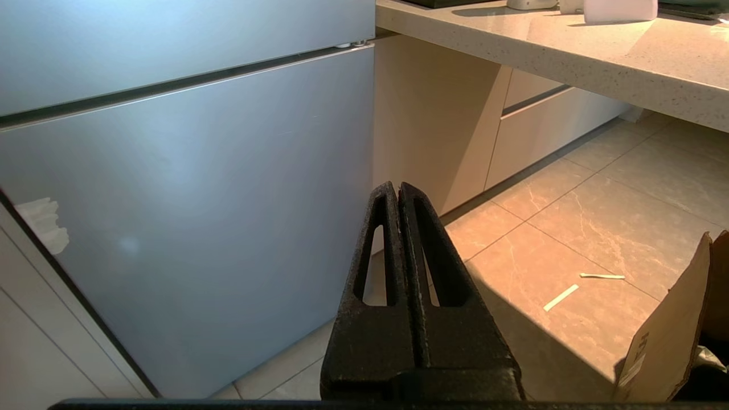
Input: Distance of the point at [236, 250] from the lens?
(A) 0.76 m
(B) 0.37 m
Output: (A)
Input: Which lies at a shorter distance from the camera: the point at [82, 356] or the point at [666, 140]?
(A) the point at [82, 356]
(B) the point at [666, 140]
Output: (A)
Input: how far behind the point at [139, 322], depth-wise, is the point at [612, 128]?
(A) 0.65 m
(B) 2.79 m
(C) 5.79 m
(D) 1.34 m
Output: (D)
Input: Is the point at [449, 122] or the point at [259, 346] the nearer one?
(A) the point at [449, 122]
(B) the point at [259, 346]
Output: (B)
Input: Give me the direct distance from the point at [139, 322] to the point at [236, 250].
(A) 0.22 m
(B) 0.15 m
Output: (A)
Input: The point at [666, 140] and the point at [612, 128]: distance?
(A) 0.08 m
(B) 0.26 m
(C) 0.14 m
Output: (B)
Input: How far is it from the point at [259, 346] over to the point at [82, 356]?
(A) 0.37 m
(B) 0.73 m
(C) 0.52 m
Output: (A)
